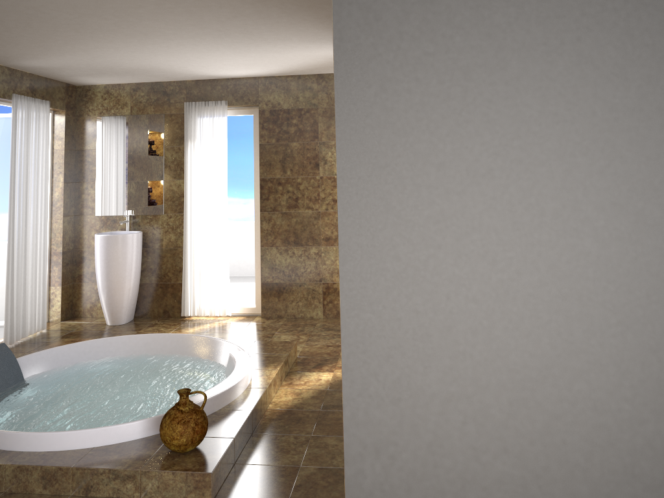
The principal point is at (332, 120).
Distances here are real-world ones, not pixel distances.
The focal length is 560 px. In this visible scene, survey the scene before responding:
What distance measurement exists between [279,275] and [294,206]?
722 mm

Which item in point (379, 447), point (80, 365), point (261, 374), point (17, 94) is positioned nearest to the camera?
point (379, 447)

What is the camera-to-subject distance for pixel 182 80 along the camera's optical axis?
19.9 ft

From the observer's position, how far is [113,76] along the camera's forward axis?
5.72 meters

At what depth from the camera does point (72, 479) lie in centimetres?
257

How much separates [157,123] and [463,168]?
4.78 m

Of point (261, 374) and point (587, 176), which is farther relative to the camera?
point (261, 374)

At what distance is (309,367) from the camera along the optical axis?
4.21 metres

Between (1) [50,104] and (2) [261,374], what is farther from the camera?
(1) [50,104]

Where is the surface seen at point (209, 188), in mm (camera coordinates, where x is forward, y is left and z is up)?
(5878, 1282, -716)

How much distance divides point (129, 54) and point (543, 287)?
3.98 metres

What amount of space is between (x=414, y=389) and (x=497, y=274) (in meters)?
0.46

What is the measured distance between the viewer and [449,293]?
1845 millimetres

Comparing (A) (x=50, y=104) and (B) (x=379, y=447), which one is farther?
(A) (x=50, y=104)

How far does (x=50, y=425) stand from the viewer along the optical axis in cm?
311

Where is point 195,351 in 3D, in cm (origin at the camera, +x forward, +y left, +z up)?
(431, 105, -178)

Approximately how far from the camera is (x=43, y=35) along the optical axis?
4.08m

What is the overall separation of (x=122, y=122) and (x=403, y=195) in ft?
16.1

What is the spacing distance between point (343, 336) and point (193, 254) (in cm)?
427

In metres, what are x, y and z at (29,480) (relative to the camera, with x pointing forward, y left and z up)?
(2.60, 1.40, -1.67)

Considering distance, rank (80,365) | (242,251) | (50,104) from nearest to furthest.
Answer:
(80,365) < (50,104) < (242,251)

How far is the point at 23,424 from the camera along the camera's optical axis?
124 inches

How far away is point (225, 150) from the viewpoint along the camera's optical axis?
5928mm
